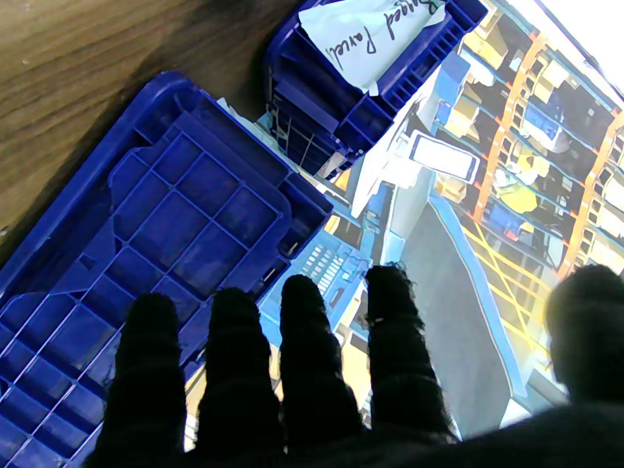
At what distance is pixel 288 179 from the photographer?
219 mm

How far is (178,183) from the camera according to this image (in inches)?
7.87

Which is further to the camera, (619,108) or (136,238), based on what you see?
(619,108)

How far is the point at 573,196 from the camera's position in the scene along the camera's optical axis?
801 mm

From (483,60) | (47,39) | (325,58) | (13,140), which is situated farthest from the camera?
(483,60)

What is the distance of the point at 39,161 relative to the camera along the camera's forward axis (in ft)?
0.62

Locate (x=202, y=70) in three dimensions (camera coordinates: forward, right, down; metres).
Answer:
(0.271, -0.085, -0.127)

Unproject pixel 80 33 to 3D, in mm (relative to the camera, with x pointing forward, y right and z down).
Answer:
(151, -103, -89)

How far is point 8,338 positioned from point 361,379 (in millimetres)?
394

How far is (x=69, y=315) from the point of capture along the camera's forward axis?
204 mm

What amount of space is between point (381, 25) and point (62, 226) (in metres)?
0.32

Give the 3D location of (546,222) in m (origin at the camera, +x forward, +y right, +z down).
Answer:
(0.734, 0.476, -0.023)

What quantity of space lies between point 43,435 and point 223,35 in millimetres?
297

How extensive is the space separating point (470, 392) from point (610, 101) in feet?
3.30

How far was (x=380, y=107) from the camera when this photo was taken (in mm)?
336

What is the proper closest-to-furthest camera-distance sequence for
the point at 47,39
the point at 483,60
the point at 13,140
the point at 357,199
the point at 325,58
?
the point at 47,39 → the point at 13,140 → the point at 325,58 → the point at 357,199 → the point at 483,60

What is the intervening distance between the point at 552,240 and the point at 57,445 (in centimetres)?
82.2

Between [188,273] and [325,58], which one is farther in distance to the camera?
[325,58]

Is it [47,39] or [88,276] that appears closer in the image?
[47,39]

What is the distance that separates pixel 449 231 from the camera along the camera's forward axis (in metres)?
0.64

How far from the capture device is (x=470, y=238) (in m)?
0.65

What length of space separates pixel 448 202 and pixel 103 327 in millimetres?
605

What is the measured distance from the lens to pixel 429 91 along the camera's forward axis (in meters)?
0.78
